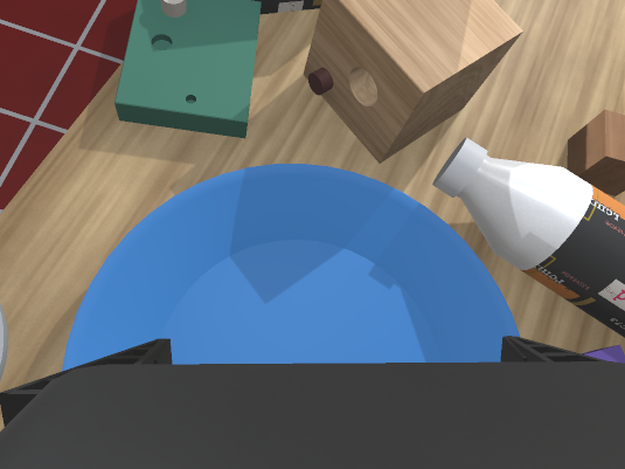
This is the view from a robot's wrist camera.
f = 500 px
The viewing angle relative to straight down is 25 deg.
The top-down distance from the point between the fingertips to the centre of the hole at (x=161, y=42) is 7.9 inches.
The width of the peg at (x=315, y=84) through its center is 0.5 inches.
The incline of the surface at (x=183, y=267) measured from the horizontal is 26 deg.
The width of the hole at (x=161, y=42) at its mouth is 0.5 inches.
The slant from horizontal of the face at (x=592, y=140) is 90 deg.
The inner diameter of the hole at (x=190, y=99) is 0.2 inches.
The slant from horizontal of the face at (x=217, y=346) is 0 deg.
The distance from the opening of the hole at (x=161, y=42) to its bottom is 0.2 inches.
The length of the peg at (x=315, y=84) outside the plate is 0.3 inches.
